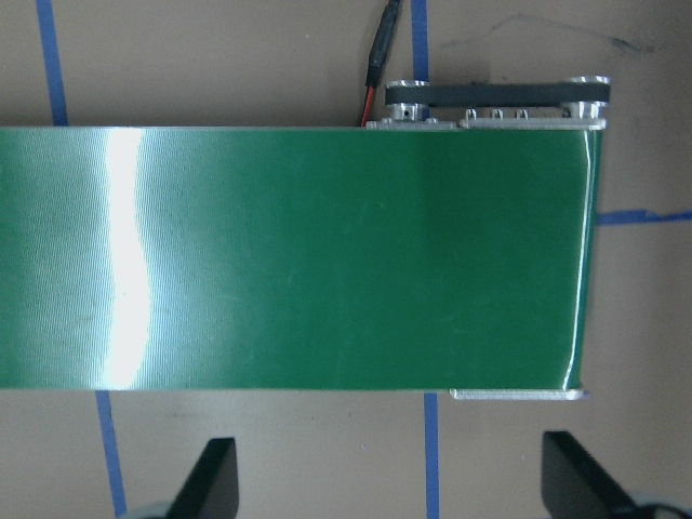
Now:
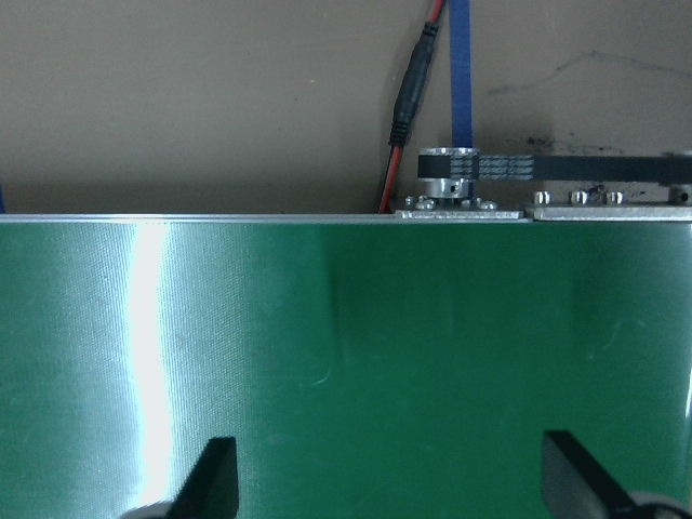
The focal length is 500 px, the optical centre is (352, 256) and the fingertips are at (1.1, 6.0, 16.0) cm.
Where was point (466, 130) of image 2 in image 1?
[424, 75]
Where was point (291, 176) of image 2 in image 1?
[292, 109]
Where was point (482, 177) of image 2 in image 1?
[431, 102]
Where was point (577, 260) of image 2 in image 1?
[493, 157]
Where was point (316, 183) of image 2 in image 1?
[311, 114]
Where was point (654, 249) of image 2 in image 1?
[549, 149]
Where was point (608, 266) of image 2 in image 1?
[516, 161]
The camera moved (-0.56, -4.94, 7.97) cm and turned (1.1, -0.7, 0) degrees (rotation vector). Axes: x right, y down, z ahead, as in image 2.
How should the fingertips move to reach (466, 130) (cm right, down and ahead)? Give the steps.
Match in image 1: (424, 75)
Lens distortion: small
Without the rotation = (424, 75) rotated by (-1.1, 0.7, 0) degrees = (430, 85)
Shift in y = 85 - 130 = -45 px
Pixels from centre = 85 - 256 = -171 px
Depth = (focal length · move down - pixels from centre · move ahead) / shift = (500 · (-4.94) - (-171) · 7.97) / (-45) = (-2470 - (-1362.87)) / (-45) = -1107.13 / (-45) = 24.6 cm
Right of the camera = (x - centre x) · depth / focal length = (466 - 352) · 24.6 / 500 = 5.6 cm
Down from the camera = (y - centre y) · depth / focal length = (130 - 256) · 24.6 / 500 = -6.2 cm
Offset = (right, down, depth) - fingertips = (5.6, -6.2, 24.6) - (1.1, 6.0, 16.0) = (4.5, -12.2, 8.6) cm
Between the fingers? no
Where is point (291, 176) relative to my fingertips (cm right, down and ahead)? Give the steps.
Match in image 1: (292, 109)
Lens distortion: small
Without the rotation = (292, 109) rotated by (-1.1, 0.7, 0) degrees = (298, 120)
Shift in y = 120 - 176 = -56 px
Pixels from centre = 120 - 256 = -136 px
Depth = (focal length · move down - pixels from centre · move ahead) / shift = (500 · (-4.94) - (-136) · 7.97) / (-56) = (-2470 - (-1083.92)) / (-56) = -1386.08 / (-56) = 24.8 cm
Right of the camera = (x - centre x) · depth / focal length = (291 - 352) · 24.8 / 500 = -3.0 cm
Down from the camera = (y - centre y) · depth / focal length = (176 - 256) · 24.8 / 500 = -4.0 cm
Offset = (right, down, depth) - fingertips = (-3.0, -4.0, 24.8) - (1.1, 6.0, 16.0) = (-4.1, -10.0, 8.8) cm
Between the fingers? no
